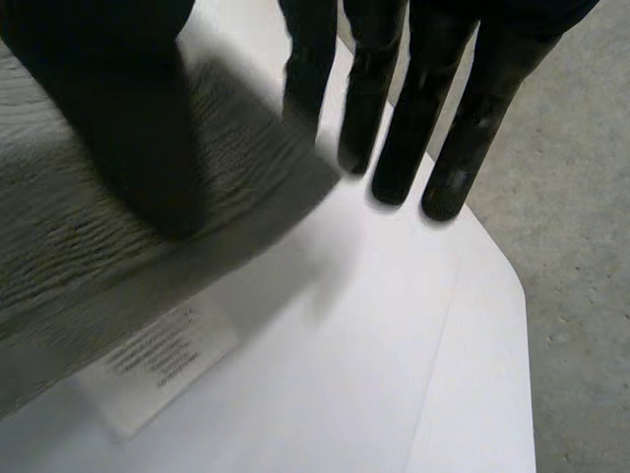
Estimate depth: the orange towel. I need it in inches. This image doesn't seem to have an orange towel in it.
